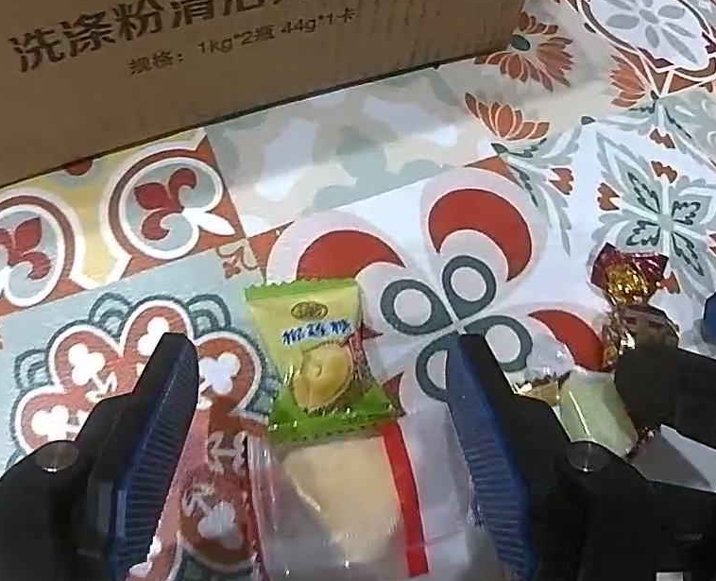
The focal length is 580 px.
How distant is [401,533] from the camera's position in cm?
13.4

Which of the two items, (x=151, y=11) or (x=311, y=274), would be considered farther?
(x=311, y=274)

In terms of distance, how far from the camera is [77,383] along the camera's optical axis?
146 millimetres

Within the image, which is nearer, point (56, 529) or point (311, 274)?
point (56, 529)

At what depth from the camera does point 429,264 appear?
172 millimetres

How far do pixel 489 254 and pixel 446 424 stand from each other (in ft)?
0.187

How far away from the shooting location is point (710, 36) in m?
0.246

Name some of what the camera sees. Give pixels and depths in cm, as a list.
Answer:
- red-and-white wrapper (348, 502): 13.6 cm
- green durian candy (315, 361): 14.1 cm

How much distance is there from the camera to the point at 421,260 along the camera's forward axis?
0.566ft

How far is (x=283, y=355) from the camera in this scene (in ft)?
0.472

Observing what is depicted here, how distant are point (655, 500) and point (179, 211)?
151 millimetres

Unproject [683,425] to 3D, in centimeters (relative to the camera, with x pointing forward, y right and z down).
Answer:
(11.4, 7.3, 3.3)

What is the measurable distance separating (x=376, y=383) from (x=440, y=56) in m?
0.128

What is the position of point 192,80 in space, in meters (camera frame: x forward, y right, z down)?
(0.165, -0.051, -0.064)

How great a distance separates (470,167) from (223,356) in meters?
0.102

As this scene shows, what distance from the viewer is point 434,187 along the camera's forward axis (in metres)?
0.185

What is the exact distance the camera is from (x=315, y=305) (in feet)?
0.510
